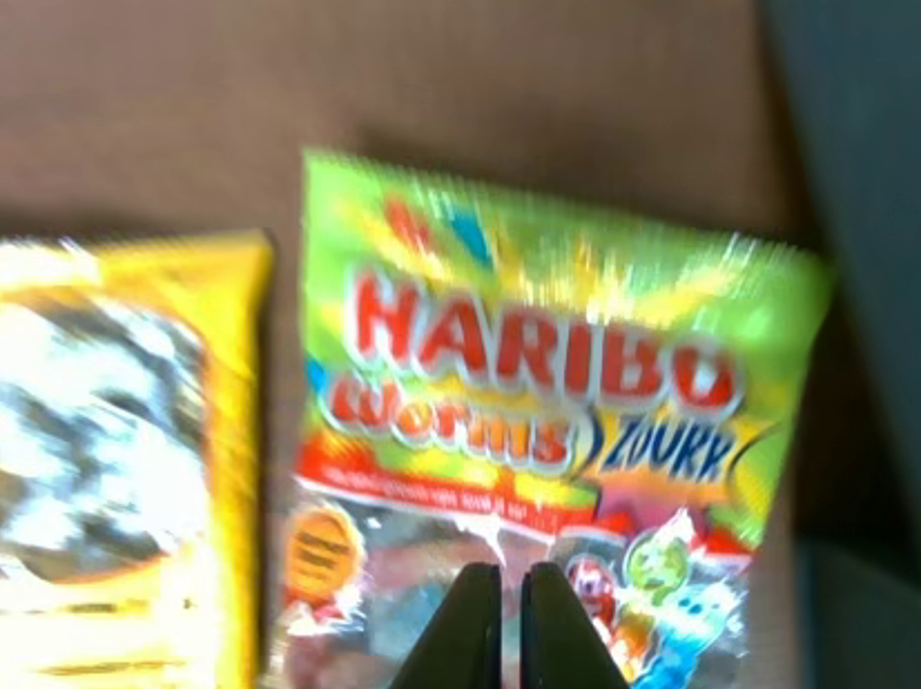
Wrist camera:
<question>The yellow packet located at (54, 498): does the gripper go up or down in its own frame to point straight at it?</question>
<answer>Down.</answer>
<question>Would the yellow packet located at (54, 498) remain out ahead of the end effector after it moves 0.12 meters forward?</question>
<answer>Nope.</answer>
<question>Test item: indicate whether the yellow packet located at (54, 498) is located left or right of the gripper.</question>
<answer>Left.</answer>
